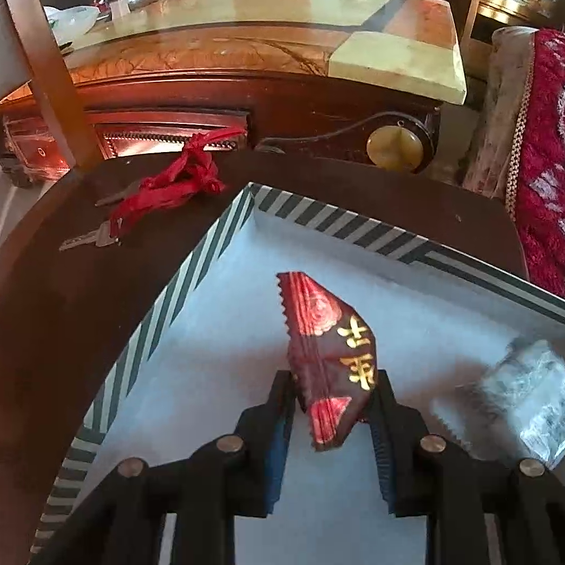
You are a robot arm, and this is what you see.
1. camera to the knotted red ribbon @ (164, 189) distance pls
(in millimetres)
199 millimetres
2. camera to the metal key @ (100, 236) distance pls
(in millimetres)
194 millimetres
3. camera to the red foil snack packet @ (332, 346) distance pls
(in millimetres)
96 millimetres
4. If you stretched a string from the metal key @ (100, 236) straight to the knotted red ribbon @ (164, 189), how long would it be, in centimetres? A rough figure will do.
6 centimetres
